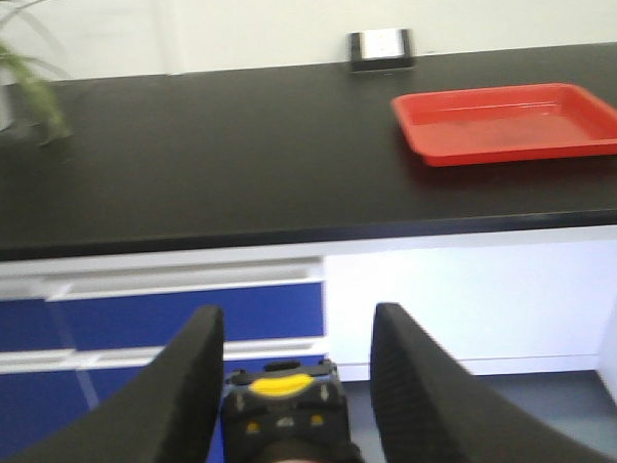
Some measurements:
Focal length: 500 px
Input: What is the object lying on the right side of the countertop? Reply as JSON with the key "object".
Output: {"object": "red tray"}
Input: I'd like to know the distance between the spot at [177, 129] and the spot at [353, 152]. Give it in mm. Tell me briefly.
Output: Somewhere around 375 mm.
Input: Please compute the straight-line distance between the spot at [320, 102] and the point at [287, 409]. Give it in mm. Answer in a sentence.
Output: They're about 889 mm apart.
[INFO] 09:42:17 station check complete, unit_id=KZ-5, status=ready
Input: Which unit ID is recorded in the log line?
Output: The unit ID is KZ-5.
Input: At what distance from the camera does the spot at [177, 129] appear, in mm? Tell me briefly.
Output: Estimated at 953 mm.
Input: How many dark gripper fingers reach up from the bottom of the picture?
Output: There are two gripper fingers.
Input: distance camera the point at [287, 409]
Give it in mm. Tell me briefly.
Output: Roughly 114 mm.
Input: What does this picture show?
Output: A gripper faces a dark countertop with a red tray on it, above blue drawer fronts and a white cabinet panel.
